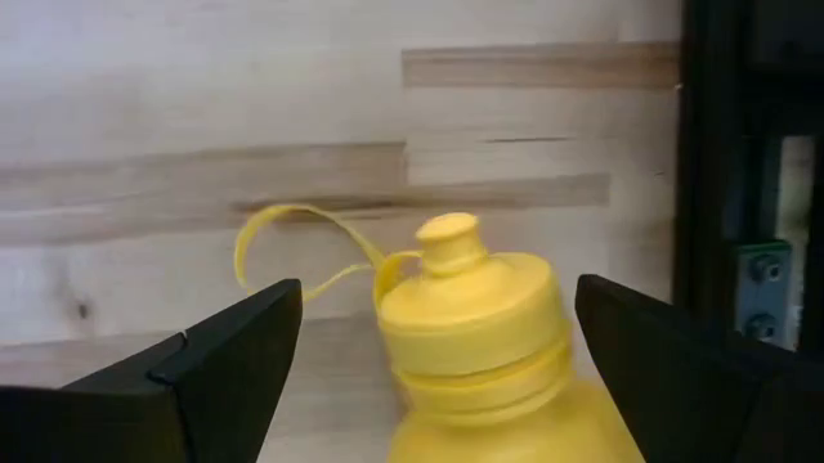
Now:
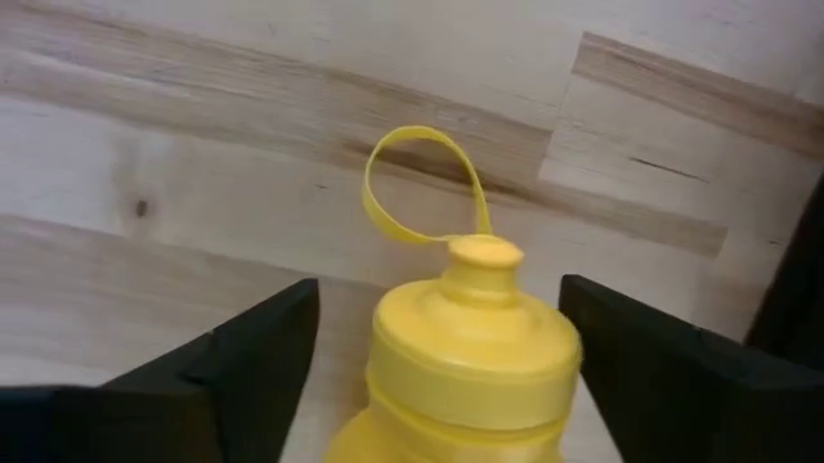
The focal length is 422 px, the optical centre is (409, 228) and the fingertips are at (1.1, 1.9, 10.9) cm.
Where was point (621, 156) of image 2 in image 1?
[480, 142]
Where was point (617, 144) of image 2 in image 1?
[472, 133]
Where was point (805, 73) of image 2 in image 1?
[618, 19]
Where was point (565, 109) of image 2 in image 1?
[411, 119]
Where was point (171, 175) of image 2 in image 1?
[99, 277]
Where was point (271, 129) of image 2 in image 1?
[170, 214]
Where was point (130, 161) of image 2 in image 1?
[63, 276]
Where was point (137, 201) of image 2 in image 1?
[77, 306]
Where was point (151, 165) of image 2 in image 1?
[80, 274]
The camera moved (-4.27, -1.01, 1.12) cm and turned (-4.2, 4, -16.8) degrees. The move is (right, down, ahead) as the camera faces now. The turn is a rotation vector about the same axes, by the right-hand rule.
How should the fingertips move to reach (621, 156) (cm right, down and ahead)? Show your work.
Same point in image 1: (480, 142)
Lens distortion: small
Corrected for the turn = (480, 142) rotated by (4.2, -4, 16.8) degrees = (478, 131)
Disparity in x = 478 - 621 = -143 px
Pixels from centre = 478 - 409 = 69 px
Depth = (focal length * move right - pixels from centre * move ahead) / disparity = (422 * (-4.27) - 69 * 1.12) / (-143) = (-1801.94 - 77.28) / (-143) = -1879.22 / (-143) = 13.1 cm
Right of the camera = (x - centre x) * depth / focal length = (621 - 409) * 13.1 / 422 = 6.6 cm
Down from the camera = (y - centre y) * depth / focal length = (156 - 228) * 13.1 / 422 = -2.2 cm
Offset = (right, down, depth) - fingertips = (6.6, -2.2, 13.1) - (1.1, 1.9, 10.9) = (5.5, -4.1, 2.2) cm
Would the fingertips close on that exact spot? no
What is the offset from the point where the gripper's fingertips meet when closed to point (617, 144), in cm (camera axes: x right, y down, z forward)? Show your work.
Same point in image 1: (472, 133)
Lens distortion: small
Corrected for the turn = (472, 133) rotated by (4.2, -4, 16.8) degrees = (473, 120)
Disparity in x = 473 - 617 = -144 px
Pixels from centre = 473 - 409 = 64 px
Depth = (focal length * move right - pixels from centre * move ahead) / disparity = (422 * (-4.27) - 64 * 1.12) / (-144) = (-1801.94 - 71.68) / (-144) = -1873.62 / (-144) = 13.0 cm
Right of the camera = (x - centre x) * depth / focal length = (617 - 409) * 13.0 / 422 = 6.4 cm
Down from the camera = (y - centre y) * depth / focal length = (144 - 228) * 13.0 / 422 = -2.6 cm
Offset = (right, down, depth) - fingertips = (6.4, -2.6, 13.0) - (1.1, 1.9, 10.9) = (5.3, -4.5, 2.1) cm
Would the fingertips close on that exact spot? no
